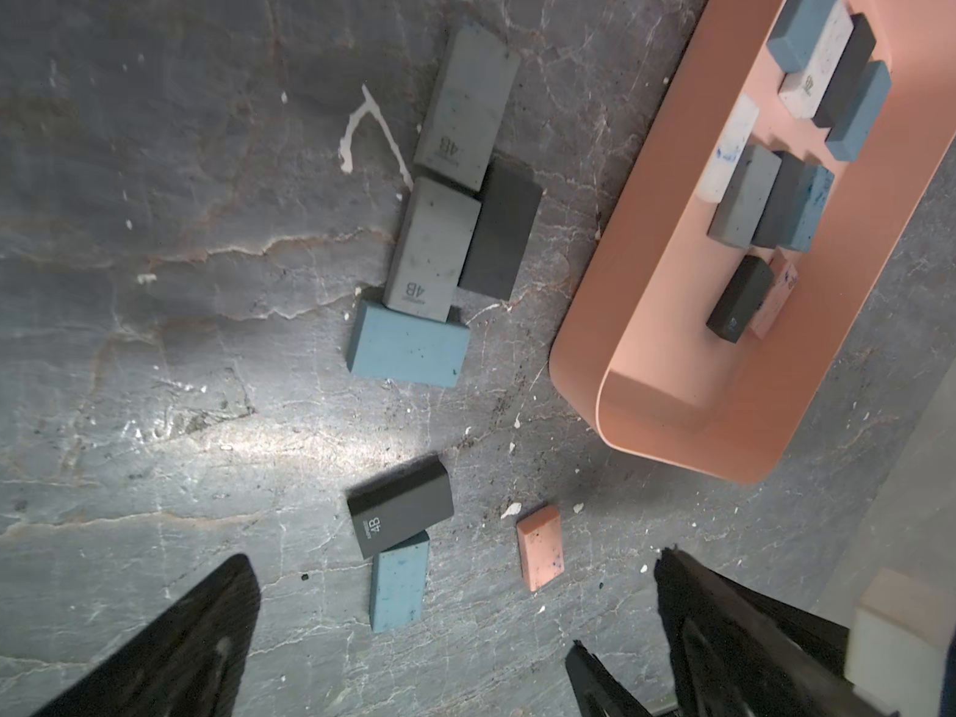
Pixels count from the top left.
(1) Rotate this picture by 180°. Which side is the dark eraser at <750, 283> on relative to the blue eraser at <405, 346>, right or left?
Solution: Left
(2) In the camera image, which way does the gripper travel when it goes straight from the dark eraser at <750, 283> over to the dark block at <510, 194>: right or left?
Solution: Left
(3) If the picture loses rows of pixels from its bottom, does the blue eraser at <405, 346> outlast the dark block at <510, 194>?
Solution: No
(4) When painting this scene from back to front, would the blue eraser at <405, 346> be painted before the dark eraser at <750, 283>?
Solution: No
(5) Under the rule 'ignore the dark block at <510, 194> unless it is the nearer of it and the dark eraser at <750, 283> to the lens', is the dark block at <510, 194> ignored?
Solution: No
